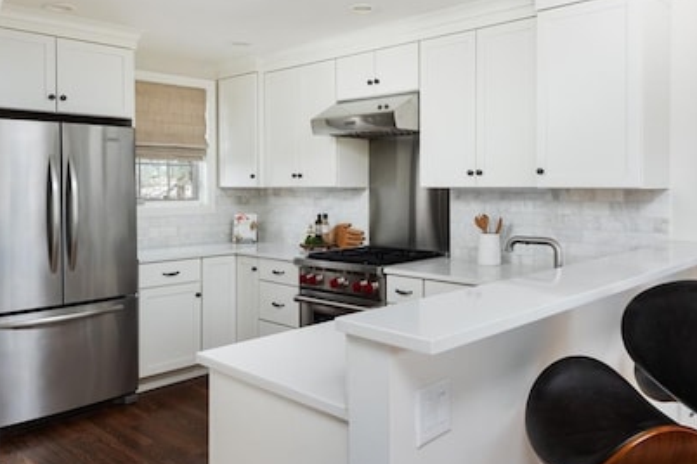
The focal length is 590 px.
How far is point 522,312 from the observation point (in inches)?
51.8

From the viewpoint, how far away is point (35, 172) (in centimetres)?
353

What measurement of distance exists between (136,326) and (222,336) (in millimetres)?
751

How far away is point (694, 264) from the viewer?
2.21 metres

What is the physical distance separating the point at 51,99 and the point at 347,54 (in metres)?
1.90

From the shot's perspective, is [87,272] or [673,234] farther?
[87,272]

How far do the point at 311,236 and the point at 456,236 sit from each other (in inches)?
51.0

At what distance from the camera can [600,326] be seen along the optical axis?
206 cm

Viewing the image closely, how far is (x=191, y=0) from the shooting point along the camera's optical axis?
3367 millimetres

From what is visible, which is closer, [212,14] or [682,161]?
[682,161]

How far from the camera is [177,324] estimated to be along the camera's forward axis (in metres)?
4.37

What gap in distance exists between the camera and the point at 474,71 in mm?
3375

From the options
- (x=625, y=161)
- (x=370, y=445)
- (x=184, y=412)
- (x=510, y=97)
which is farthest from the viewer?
(x=184, y=412)

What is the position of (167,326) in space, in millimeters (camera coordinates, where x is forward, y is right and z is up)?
(4319, -1266, -664)

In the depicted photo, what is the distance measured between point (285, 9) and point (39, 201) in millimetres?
1796

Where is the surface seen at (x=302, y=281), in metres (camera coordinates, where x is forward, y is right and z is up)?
(4.03, -0.30, -0.33)

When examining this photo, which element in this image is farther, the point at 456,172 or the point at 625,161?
the point at 456,172

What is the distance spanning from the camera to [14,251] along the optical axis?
3497 millimetres

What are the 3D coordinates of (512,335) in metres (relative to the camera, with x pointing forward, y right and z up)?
(1.63, 0.46, -0.29)

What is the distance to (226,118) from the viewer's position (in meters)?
5.16

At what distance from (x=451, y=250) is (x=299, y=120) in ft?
5.10

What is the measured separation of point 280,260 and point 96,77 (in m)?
1.70

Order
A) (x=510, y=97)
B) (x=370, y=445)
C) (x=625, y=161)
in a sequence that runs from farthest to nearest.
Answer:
(x=510, y=97), (x=625, y=161), (x=370, y=445)
